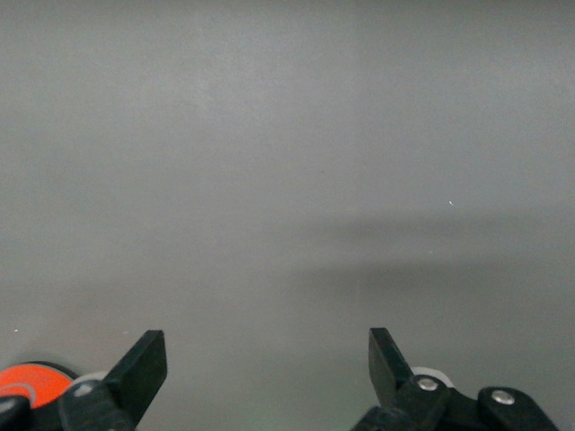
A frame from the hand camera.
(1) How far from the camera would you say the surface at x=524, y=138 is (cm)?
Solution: About 47.5 cm.
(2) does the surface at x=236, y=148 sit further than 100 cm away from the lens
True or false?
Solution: False.
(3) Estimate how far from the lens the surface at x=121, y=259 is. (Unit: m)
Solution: About 0.538 m.
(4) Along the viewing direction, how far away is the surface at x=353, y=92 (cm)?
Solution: About 47.1 cm.
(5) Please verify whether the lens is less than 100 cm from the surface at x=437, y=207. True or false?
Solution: True.
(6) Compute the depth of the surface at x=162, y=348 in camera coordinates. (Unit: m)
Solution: About 0.151 m.
